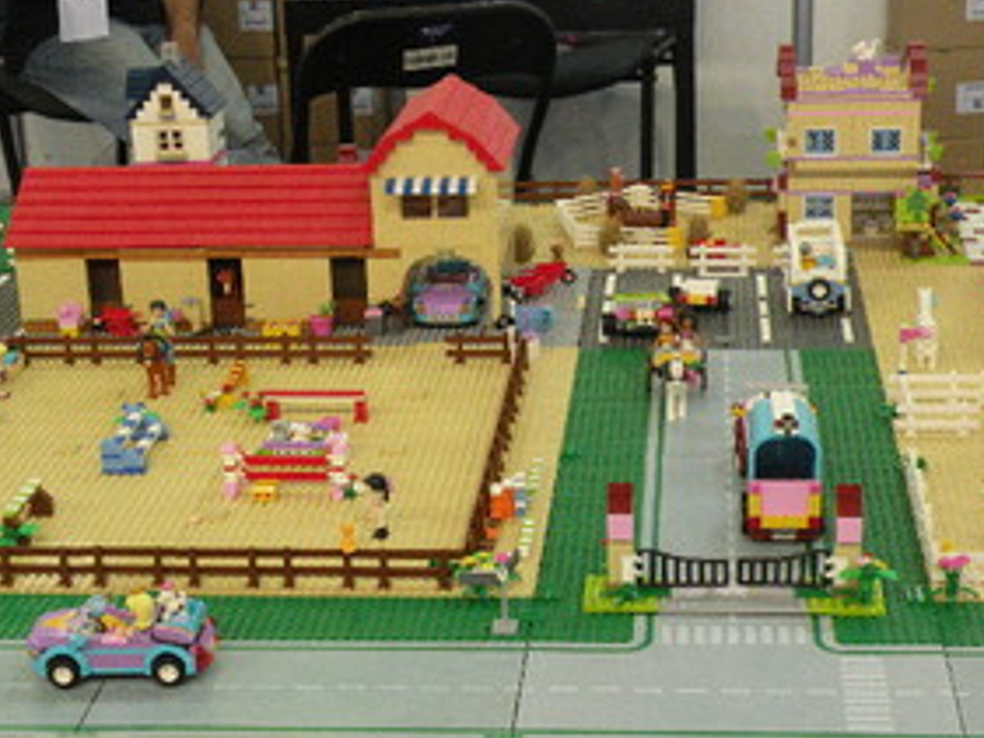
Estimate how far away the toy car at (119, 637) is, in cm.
130.4
